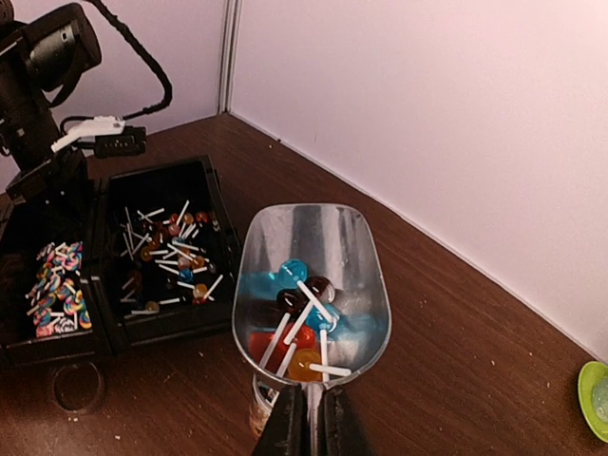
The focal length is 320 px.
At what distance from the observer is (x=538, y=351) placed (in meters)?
0.391

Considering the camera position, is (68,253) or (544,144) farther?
(544,144)

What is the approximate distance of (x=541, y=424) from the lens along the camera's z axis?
299 mm

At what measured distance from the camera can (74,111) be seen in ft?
1.686

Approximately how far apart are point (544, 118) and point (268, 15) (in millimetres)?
586

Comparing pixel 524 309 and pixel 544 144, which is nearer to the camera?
pixel 544 144

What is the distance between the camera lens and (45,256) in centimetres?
27.6

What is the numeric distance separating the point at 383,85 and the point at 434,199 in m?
0.221

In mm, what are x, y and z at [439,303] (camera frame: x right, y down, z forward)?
(192, 114, 438)

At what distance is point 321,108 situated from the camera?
62.7cm

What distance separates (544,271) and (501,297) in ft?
0.301

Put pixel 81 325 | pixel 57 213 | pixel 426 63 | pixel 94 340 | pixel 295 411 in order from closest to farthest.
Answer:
1. pixel 295 411
2. pixel 94 340
3. pixel 81 325
4. pixel 57 213
5. pixel 426 63

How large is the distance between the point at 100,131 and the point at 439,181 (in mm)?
502

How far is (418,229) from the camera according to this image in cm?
56.7

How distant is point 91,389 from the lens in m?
0.253

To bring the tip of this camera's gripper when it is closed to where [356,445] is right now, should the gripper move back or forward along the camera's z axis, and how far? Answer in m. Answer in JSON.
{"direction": "back", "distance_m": 0.033}

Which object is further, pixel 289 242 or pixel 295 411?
pixel 289 242

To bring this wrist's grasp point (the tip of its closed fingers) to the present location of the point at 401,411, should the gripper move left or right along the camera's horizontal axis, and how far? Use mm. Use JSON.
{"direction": "right", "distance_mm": 102}

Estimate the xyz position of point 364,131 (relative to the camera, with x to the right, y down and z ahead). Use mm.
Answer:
(104, -177, 583)

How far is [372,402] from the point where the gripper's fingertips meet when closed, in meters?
0.270

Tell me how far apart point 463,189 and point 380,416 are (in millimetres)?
379

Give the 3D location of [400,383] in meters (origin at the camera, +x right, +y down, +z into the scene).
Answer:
(0.107, 0.184, 0.335)

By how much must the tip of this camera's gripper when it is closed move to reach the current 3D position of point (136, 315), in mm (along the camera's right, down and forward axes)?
(-139, 17, 133)

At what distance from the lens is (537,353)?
389 millimetres

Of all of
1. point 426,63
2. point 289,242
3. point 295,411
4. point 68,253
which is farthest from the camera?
point 426,63

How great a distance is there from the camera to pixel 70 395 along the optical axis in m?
0.240

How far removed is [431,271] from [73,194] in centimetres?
49.7
